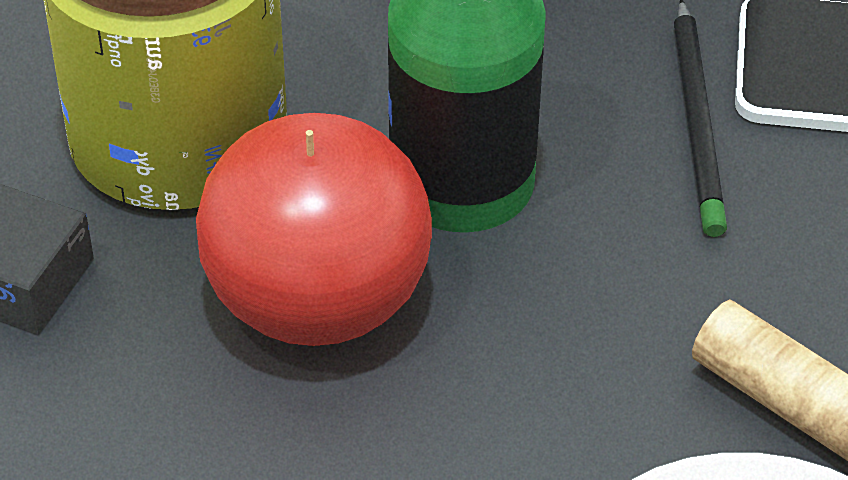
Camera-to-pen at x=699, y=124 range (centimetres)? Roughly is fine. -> About 82 centimetres from the camera.
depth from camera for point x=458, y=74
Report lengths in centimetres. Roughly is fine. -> It's 74 centimetres away.
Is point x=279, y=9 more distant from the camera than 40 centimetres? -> yes
